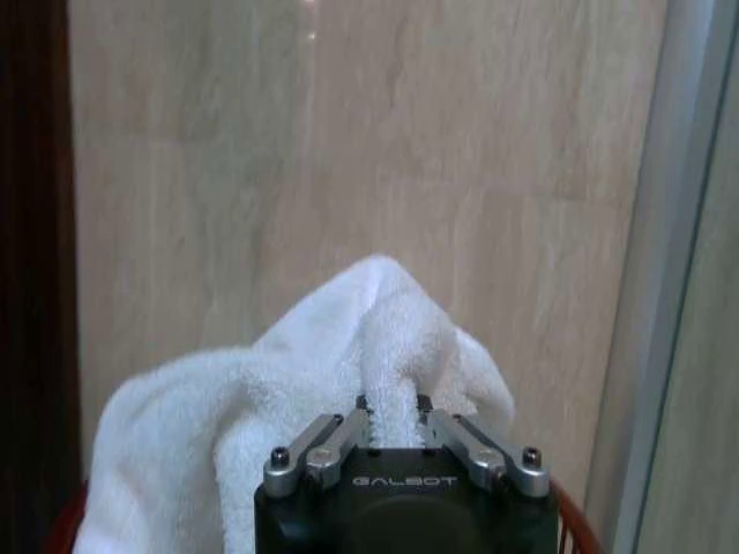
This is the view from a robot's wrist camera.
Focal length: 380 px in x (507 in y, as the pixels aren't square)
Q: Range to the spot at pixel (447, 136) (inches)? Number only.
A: 12.2
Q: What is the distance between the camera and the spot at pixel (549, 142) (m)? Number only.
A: 0.315
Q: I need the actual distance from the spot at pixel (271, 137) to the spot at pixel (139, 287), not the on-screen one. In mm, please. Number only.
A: 151
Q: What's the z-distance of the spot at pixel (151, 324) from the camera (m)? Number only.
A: 0.325
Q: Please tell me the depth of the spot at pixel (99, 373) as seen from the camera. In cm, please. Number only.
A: 33.0
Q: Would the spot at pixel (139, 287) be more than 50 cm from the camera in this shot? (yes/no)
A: no
